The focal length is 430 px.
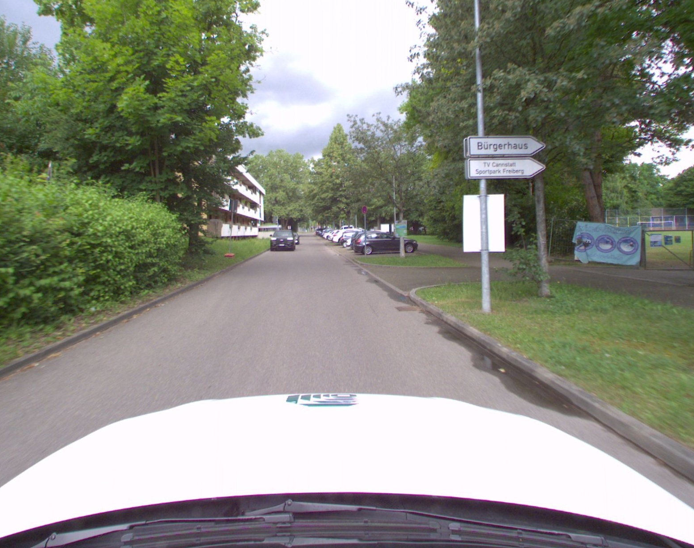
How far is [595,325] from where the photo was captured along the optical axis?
6733mm

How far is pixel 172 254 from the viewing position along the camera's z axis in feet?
38.4

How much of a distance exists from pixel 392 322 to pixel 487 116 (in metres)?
4.11

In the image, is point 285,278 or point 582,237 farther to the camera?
point 582,237

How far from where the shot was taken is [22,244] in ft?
18.4

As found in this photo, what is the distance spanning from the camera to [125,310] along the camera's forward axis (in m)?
7.90

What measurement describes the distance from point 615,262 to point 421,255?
336 inches

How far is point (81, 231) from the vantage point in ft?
23.6

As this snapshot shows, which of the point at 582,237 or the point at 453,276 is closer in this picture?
the point at 453,276

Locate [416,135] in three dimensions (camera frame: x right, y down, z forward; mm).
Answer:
(3215, -6495, 20078)

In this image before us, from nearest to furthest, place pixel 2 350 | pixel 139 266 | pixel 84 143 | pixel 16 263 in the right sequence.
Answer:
pixel 2 350 → pixel 16 263 → pixel 139 266 → pixel 84 143

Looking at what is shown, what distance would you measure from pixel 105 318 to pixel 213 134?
7077mm

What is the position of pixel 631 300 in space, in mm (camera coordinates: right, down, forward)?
(5613, 461, 9136)

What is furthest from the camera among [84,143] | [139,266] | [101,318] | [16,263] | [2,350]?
[84,143]

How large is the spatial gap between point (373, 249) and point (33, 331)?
23.1 m

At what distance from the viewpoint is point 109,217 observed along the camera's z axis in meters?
8.20

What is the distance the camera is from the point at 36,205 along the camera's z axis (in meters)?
5.98

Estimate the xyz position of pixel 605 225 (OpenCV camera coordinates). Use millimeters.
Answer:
(11316, -2215, 19857)

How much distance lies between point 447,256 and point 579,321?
625 inches

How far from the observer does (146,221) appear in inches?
391

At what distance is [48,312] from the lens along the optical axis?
19.8 feet

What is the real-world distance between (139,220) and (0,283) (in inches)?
206
